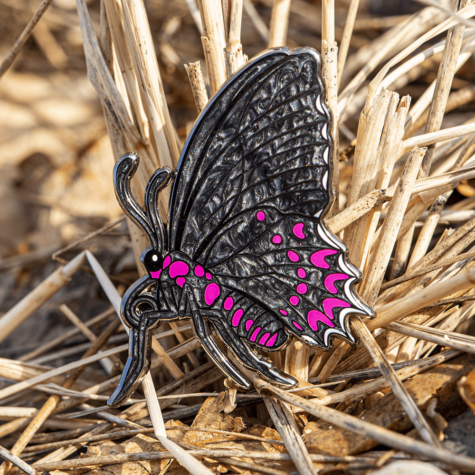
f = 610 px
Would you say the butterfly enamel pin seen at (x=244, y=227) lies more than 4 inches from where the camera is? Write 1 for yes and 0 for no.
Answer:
0
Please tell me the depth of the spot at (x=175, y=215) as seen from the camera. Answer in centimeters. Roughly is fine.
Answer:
8 centimeters
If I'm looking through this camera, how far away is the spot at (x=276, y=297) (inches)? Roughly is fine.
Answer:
3 inches
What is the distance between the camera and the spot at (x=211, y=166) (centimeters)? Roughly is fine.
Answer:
7 centimeters
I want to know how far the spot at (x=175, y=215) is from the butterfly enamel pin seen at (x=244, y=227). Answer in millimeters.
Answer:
9 millimeters
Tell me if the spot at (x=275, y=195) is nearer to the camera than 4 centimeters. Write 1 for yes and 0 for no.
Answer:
0
